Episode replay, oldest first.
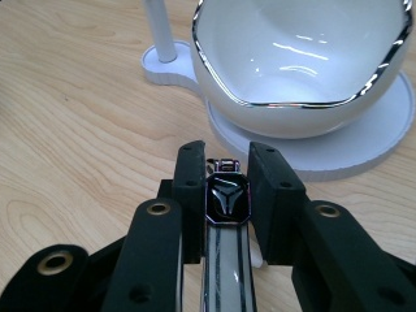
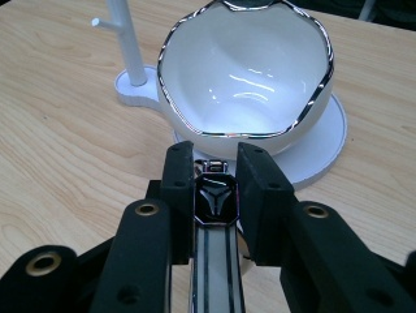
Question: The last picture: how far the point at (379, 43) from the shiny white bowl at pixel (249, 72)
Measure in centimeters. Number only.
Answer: 20.6

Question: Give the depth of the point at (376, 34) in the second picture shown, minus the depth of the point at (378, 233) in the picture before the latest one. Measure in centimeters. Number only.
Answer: 19.5

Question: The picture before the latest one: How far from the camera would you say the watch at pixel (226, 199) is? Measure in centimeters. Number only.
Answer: 9.6

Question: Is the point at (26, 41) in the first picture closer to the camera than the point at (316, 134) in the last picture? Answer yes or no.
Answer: no

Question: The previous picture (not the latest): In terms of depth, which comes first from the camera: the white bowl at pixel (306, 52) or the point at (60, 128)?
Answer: white bowl at pixel (306, 52)

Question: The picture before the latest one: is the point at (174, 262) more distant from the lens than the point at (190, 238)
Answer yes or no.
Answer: no

